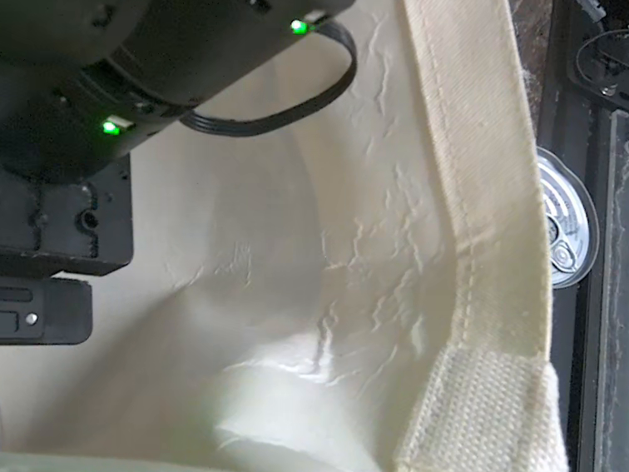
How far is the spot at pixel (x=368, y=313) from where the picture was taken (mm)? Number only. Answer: 187
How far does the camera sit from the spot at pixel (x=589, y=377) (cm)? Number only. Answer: 37.1
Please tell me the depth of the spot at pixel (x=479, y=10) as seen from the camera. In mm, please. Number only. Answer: 179
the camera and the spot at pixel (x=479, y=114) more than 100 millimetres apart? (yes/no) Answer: yes
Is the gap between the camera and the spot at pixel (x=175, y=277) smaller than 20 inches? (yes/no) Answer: yes
